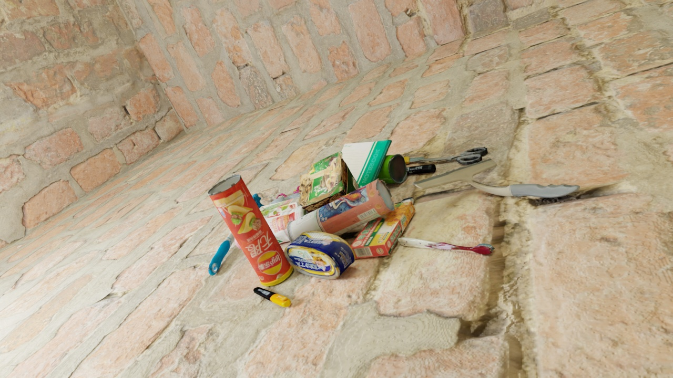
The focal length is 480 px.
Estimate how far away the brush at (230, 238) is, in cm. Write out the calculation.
Edges: (259, 196), (209, 273)
Physical span parallel to the image plane ~ 22.9 cm
Span in pixels = sqrt((259 - 209)**2 + (273 - 196)**2) = 92 px
Distance = focal length * physical span / span in pixels = 480 * 22.9 / 92 = 119.5 cm
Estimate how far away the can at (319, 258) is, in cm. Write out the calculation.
Edges: (286, 247), (353, 262)
Physical span parallel to the image plane ~ 12.5 cm
Span in pixels = sqrt((353 - 286)**2 + (262 - 247)**2) = 69 px
Distance = focal length * physical span / span in pixels = 480 * 12.5 / 69 = 87.0 cm
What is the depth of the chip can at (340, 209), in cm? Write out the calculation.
Edges: (289, 240), (389, 190)
Physical span parallel to the image plane ~ 22.0 cm
Span in pixels = sqrt((389 - 289)**2 + (240 - 190)**2) = 112 px
Distance = focal length * physical span / span in pixels = 480 * 22.0 / 112 = 94.3 cm
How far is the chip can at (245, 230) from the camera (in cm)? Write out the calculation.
Edges: (221, 180), (279, 283)
Physical span parallel to the image plane ~ 22.4 cm
Span in pixels = sqrt((279 - 221)**2 + (283 - 180)**2) = 118 px
Distance = focal length * physical span / span in pixels = 480 * 22.4 / 118 = 91.1 cm
